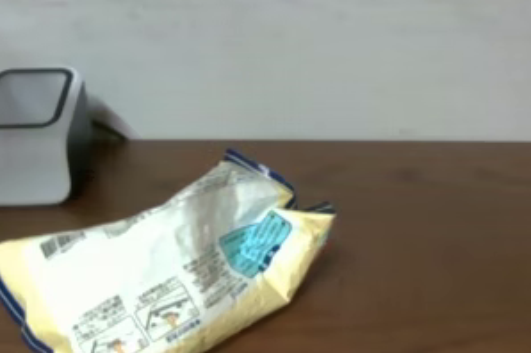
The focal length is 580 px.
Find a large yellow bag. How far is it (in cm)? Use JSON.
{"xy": [125, 293], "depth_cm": 31.7}
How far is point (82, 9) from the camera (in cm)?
54.1
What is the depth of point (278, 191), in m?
0.35
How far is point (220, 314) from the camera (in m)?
0.32
